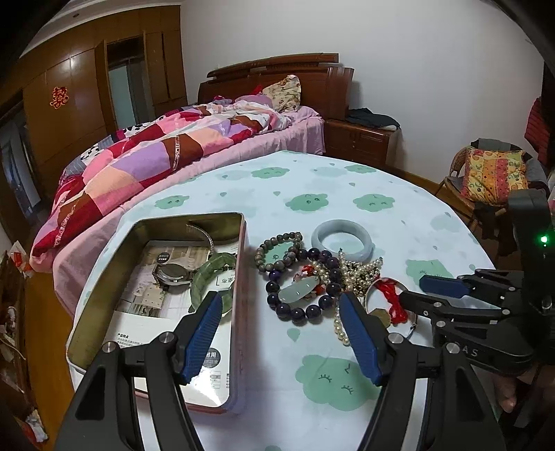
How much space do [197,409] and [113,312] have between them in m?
0.162

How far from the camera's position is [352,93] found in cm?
147.5

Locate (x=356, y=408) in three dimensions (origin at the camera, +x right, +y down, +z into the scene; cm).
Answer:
(5.7, 12.6, 11.5)

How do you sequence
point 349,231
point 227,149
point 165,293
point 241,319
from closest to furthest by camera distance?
point 241,319 → point 165,293 → point 349,231 → point 227,149

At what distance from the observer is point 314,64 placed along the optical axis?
1381 millimetres

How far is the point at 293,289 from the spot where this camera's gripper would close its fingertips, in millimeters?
65

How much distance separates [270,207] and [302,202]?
5.0cm

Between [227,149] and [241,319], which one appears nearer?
[241,319]

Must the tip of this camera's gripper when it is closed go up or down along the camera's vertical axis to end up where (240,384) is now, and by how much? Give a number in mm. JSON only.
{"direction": "down", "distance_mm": 72}

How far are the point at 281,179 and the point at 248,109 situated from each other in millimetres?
1237

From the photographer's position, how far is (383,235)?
25.8 cm

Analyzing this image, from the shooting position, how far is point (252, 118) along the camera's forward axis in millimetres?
1201

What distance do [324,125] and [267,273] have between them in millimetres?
1601

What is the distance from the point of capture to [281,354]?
158mm

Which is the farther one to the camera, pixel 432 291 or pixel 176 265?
pixel 176 265

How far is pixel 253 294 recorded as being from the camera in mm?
206

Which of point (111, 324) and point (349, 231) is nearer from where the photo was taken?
point (111, 324)

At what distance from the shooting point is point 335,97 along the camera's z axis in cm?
139.4

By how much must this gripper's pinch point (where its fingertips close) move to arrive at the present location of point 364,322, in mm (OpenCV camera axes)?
(38, 2, -47)

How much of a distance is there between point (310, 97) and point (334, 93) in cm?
22.4

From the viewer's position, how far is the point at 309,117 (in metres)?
1.471

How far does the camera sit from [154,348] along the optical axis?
0.211 ft

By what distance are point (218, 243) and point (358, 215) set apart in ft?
0.645

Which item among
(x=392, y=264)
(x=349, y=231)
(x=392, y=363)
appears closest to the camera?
(x=392, y=363)

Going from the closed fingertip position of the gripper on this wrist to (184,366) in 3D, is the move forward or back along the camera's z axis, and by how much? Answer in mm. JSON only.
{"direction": "back", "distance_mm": 68}

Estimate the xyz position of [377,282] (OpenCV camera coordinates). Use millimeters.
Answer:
(103, 45, 204)

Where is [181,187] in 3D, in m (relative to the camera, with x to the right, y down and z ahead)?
(-0.191, -0.102, 0.377)
